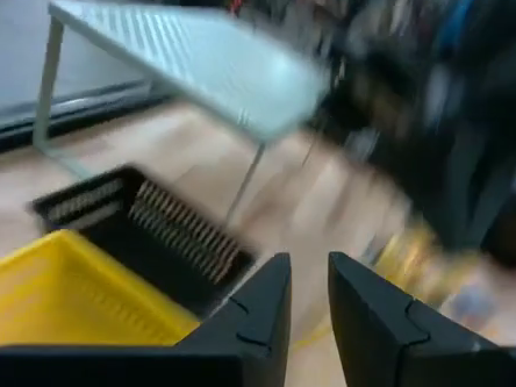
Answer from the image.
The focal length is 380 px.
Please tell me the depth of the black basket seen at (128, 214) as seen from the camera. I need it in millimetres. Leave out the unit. 374
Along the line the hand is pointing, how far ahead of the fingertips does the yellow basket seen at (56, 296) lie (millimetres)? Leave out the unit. 137
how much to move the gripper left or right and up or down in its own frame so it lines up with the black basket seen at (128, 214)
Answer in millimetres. left 160, down 86
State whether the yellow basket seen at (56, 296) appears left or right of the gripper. left
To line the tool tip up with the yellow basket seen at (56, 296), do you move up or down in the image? down
